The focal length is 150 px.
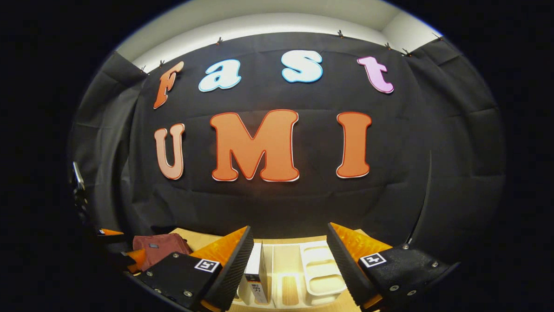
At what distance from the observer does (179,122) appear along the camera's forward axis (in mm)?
581

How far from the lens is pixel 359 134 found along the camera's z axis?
0.528 metres

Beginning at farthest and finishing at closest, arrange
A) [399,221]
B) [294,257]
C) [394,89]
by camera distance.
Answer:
[399,221] > [394,89] > [294,257]

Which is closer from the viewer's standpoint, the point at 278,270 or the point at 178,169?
the point at 278,270

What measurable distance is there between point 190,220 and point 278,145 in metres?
0.678

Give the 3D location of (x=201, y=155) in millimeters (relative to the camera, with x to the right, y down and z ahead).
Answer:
(-331, -5, 594)

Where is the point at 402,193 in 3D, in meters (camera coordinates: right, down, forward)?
(0.662, 0.216, 0.553)

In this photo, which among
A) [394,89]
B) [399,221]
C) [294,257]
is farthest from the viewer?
[399,221]

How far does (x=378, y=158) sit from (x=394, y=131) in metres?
0.172

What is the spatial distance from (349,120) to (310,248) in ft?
1.750

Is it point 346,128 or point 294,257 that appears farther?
point 346,128

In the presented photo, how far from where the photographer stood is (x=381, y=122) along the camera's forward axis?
1.691ft

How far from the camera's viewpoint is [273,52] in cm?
52.3

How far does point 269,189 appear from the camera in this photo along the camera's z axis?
595 mm

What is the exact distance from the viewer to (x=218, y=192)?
617 millimetres

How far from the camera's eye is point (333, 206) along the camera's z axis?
598 mm

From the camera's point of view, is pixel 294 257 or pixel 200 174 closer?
pixel 294 257

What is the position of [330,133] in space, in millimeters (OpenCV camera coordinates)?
(205, -101, 541)

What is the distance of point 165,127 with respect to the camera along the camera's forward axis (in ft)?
1.939

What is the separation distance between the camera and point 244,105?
1.812 ft

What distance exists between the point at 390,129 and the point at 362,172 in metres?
0.260

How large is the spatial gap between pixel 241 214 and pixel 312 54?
89.6cm

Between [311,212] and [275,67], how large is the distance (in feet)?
2.407
